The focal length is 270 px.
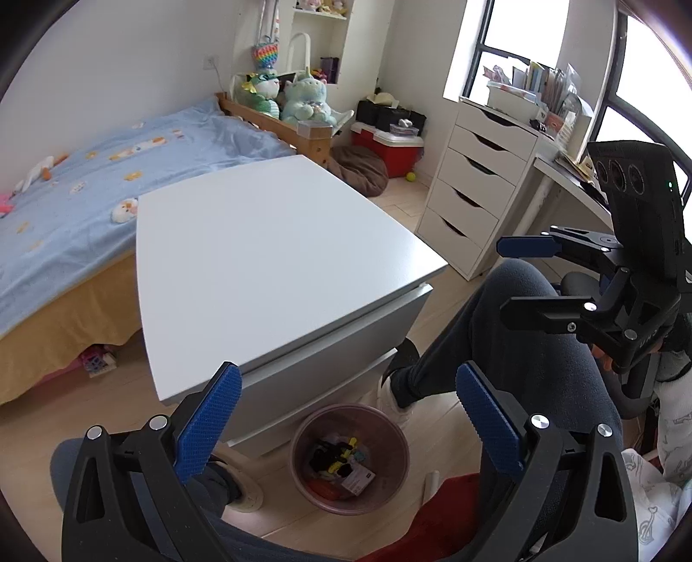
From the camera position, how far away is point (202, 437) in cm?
7.0

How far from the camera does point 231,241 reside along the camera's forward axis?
0.29m

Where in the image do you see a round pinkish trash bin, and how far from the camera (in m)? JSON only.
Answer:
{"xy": [349, 458], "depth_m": 0.523}

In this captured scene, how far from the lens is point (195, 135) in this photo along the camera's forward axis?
0.79 metres

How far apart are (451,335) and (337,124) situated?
3.854 ft

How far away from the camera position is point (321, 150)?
542mm

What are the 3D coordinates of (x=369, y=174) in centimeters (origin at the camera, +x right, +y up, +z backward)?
(11.3, 67.7, -141.4)

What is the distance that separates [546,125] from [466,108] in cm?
33.1

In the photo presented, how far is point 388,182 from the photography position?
1.60m

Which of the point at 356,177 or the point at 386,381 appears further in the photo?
the point at 356,177

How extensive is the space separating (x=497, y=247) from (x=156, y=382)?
307 mm

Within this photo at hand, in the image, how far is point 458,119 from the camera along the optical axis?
78.1cm

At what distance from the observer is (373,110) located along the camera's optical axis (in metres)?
1.40

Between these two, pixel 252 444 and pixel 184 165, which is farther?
pixel 184 165

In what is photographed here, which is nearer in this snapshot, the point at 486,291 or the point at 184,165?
the point at 486,291

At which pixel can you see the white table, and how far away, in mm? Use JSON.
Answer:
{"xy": [268, 255], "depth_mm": 283}

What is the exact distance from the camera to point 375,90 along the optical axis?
5.042ft

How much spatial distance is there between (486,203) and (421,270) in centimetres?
76.6

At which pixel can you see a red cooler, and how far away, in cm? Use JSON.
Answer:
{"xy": [389, 147], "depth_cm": 141.8}

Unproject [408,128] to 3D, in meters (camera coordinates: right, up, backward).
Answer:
(0.361, 1.015, -1.382)
